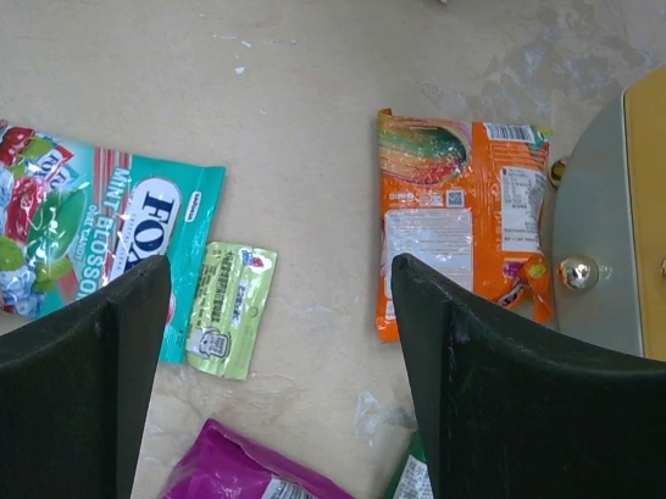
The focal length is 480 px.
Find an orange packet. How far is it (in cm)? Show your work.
Position in the image: (459, 220)
Edge pixels: (382, 225), (538, 225)
Span in pixels = 538 - 382 = 156 px
Real span ≈ 10.6 cm
Distance = focal length * real span / span in pixels = 480 * 10.6 / 156 = 32.6 cm
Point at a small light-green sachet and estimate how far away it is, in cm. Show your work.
Position in the image: (229, 306)
Edge pixels: (213, 375), (244, 246)
Span in pixels = sqrt((244 - 213)^2 + (375 - 246)^2) = 133 px
Real span ≈ 8.9 cm
Distance = focal length * real span / span in pixels = 480 * 8.9 / 133 = 32.1 cm
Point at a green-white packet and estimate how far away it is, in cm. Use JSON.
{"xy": [410, 481], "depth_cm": 30.4}
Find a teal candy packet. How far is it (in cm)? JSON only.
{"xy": [70, 220], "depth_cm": 30.7}
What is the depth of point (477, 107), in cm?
37.6
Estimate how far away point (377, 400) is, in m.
0.338
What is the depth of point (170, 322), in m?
0.314
